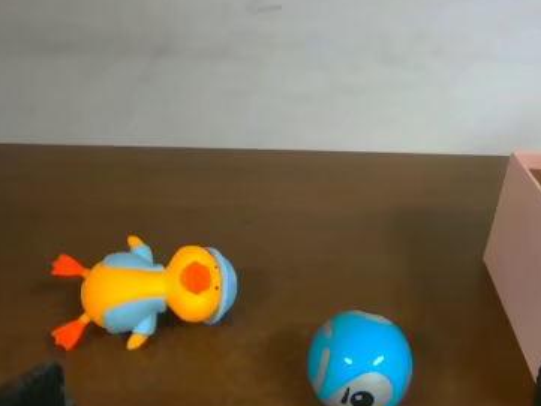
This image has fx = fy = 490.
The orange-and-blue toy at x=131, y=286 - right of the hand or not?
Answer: No.
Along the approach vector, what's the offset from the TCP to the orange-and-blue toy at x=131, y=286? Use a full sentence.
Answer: Ignoring sideways offset, the orange-and-blue toy at x=131, y=286 is ahead of the fingertips along the tool axis by 7.4in.
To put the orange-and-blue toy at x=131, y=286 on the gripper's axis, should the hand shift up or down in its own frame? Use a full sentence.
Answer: In the end effector's frame, the vertical direction toward the orange-and-blue toy at x=131, y=286 is down.
